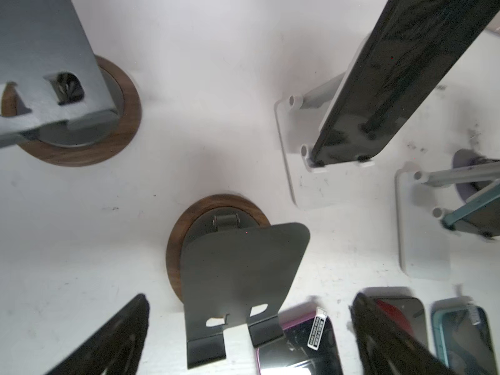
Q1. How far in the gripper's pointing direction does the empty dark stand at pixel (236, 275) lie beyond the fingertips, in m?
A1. The empty dark stand at pixel (236, 275): 0.016 m.

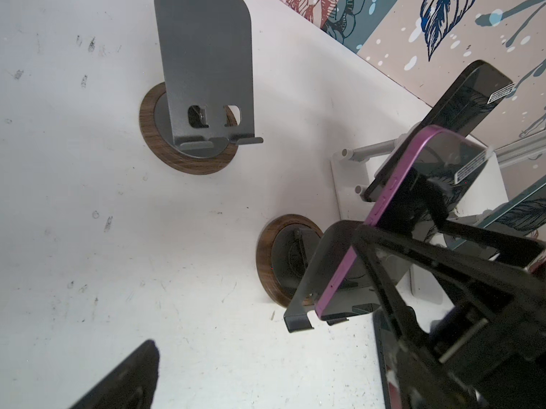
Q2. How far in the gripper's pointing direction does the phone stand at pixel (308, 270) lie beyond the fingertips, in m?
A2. The phone stand at pixel (308, 270): 0.087 m.

